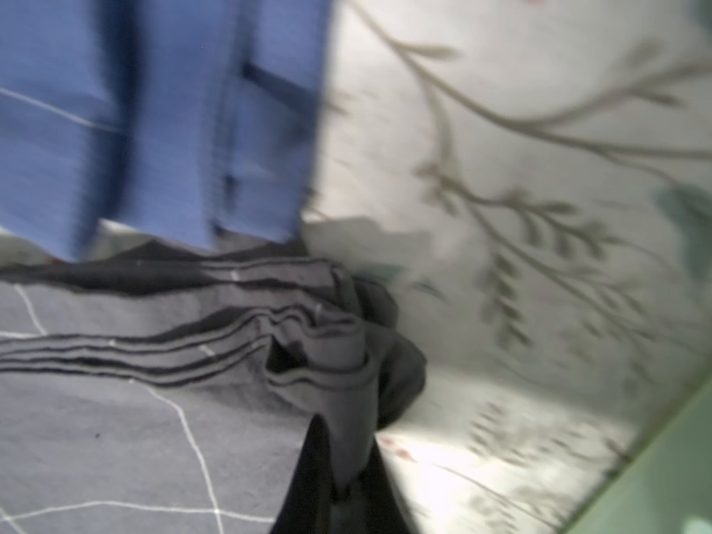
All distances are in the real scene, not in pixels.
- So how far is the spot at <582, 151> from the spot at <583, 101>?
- Approximately 0.9 cm
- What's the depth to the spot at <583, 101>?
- Approximately 6.3 cm
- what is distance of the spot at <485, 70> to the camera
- Approximately 6.2 cm
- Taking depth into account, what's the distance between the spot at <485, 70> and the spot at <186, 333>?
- Approximately 9.7 cm
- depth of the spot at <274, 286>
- Approximately 8.0 cm
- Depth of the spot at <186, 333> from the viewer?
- Approximately 8.6 cm
